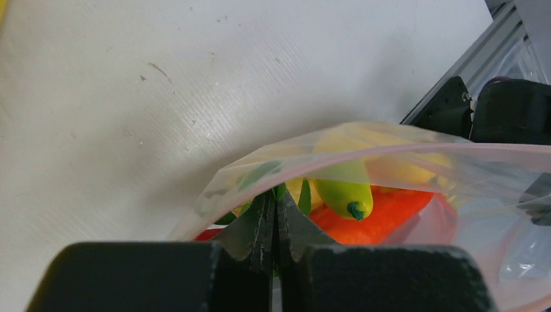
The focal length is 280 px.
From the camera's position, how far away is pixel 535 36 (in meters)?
0.510

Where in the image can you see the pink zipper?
(422, 151)

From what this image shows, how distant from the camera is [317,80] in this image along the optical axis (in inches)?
13.31

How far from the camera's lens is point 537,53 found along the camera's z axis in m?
0.522

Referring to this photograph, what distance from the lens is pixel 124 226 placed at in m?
0.258

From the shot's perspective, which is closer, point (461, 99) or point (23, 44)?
point (23, 44)

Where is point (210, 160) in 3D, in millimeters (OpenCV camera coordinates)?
(-70, 1, 288)

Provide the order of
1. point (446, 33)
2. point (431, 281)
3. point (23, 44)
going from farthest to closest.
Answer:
point (446, 33) > point (23, 44) > point (431, 281)

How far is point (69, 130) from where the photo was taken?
0.784 ft

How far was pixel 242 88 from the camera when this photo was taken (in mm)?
300

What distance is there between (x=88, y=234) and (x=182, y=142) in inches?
4.50

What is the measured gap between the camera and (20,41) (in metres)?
0.225

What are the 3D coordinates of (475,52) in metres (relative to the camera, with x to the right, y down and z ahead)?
(0.321, -0.173, 0.455)

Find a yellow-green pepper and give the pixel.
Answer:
[344,195]

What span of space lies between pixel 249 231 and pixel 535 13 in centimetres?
67.8

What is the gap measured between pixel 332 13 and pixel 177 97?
0.215 meters

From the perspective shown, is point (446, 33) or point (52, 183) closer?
point (52, 183)

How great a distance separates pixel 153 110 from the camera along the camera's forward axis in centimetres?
26.5

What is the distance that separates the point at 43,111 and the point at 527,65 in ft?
2.379
